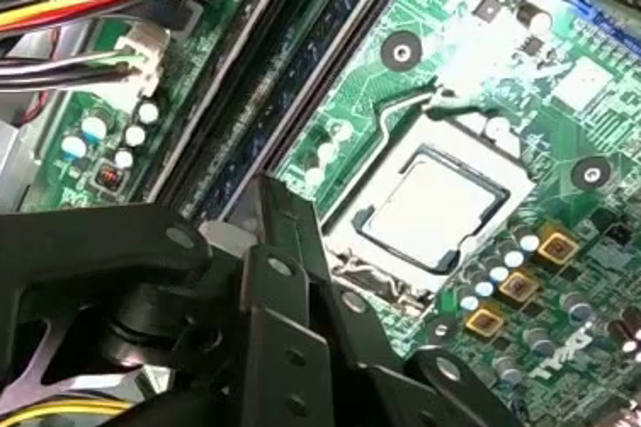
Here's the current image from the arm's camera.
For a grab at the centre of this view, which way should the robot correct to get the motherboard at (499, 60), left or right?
Right

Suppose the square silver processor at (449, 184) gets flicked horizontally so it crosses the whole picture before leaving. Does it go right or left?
Left

